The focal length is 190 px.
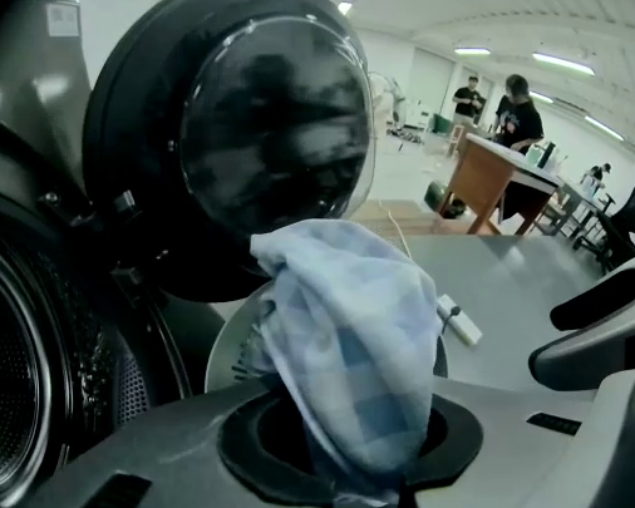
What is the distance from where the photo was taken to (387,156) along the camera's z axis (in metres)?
2.71

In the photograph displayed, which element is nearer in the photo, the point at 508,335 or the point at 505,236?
the point at 508,335

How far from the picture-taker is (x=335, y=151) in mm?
277

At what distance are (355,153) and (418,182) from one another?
220.5 cm

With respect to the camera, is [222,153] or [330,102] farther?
[330,102]

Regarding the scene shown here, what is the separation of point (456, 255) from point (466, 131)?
140.83 inches

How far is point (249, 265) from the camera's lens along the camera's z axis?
0.753 feet

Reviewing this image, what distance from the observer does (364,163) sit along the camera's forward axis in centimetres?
34.7

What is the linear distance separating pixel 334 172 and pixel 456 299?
2.153ft

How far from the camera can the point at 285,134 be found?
0.656 ft

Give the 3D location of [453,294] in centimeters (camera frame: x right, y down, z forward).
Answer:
(52.5, 14.9, 61.2)

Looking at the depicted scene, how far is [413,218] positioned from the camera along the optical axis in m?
1.16

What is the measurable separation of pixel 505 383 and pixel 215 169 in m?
0.88

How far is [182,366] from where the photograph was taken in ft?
0.73

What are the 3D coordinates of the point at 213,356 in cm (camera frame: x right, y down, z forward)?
(-14.8, 13.9, 22.9)

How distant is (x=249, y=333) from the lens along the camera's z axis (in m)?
0.32

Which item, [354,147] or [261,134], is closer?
[261,134]

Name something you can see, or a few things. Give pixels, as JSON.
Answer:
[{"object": "cloth", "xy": [349, 328]}]
